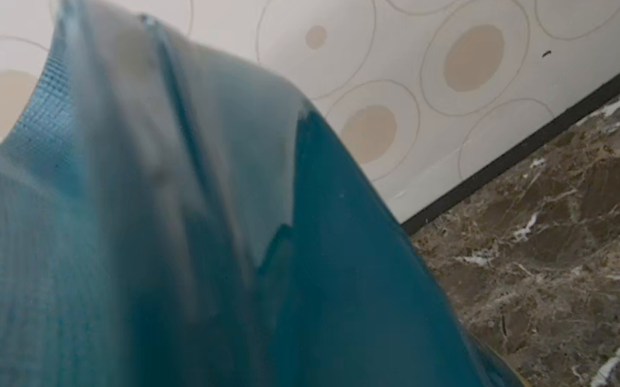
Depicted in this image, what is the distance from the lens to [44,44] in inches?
13.04

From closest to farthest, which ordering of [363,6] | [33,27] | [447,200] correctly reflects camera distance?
[33,27] → [363,6] → [447,200]

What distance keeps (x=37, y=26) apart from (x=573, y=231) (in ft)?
1.48

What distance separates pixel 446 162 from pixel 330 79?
6.57 inches

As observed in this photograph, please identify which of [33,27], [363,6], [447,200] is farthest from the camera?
[447,200]

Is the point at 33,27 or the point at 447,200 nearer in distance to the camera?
the point at 33,27

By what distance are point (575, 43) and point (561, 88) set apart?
0.135 feet

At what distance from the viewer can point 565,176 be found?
1.547 ft

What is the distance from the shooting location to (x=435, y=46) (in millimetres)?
455

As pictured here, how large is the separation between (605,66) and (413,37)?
215 mm

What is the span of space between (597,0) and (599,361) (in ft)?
0.99

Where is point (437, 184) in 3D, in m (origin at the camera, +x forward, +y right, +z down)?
(0.535, 0.129, -0.007)

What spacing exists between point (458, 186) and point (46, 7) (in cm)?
42.2

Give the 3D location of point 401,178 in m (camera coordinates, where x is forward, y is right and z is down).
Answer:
(0.523, 0.090, -0.013)

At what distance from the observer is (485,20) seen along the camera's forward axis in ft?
1.51

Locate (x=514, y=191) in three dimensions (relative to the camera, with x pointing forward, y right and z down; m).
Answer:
(0.486, 0.185, 0.001)

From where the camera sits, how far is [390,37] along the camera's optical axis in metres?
0.43

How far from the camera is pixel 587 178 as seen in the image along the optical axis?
46.1 cm

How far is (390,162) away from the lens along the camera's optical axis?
1.667 ft

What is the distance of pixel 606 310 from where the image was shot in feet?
1.27

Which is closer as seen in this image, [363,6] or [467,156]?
[363,6]

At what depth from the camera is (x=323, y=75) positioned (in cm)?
43.1
